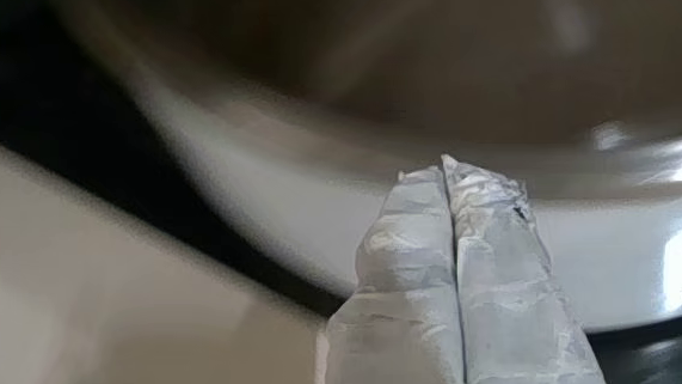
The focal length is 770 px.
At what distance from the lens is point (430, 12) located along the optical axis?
0.319 metres

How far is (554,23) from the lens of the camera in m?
0.301

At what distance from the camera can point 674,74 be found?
0.275m

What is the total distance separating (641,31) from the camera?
286 mm

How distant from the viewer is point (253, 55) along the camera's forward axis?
31.2cm

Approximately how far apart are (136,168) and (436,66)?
5.01 inches

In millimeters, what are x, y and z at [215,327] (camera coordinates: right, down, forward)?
(-45, 49, 281)

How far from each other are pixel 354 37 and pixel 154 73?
0.436 ft

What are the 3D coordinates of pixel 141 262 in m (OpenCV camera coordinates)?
(-0.076, 0.027, 0.297)

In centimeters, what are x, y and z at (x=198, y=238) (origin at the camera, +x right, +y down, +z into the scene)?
(-5.4, 1.8, 29.7)

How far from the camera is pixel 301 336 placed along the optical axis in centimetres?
27.6

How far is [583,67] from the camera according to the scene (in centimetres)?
29.2

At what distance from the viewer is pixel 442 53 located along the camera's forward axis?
1.023 ft

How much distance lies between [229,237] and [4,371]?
94 mm

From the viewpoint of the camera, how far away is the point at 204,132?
202 millimetres
